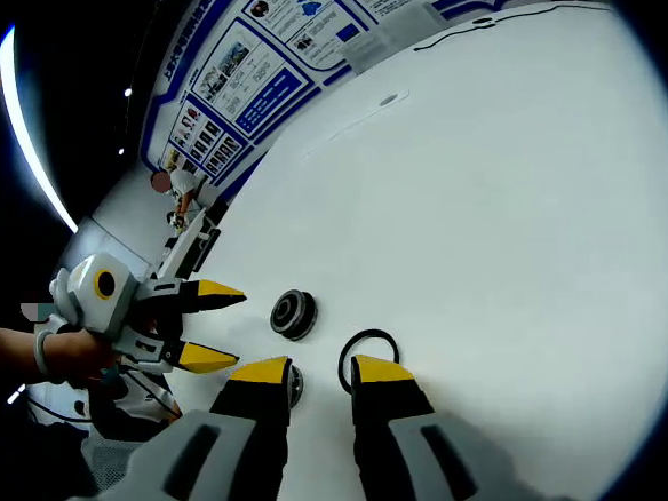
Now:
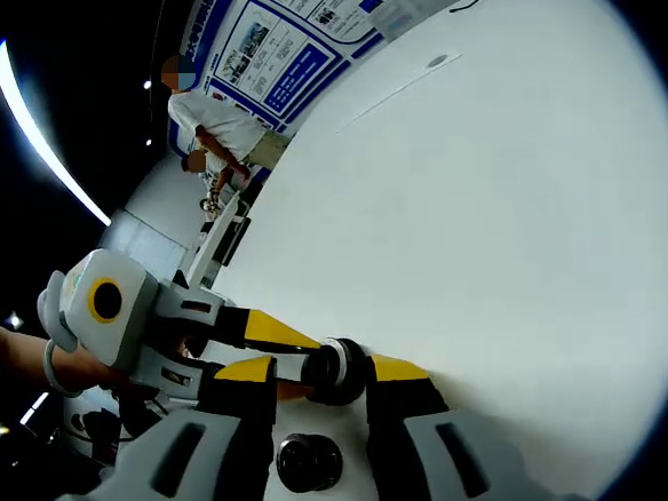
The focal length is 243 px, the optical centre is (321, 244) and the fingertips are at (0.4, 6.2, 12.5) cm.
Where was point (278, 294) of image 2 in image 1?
[254, 295]
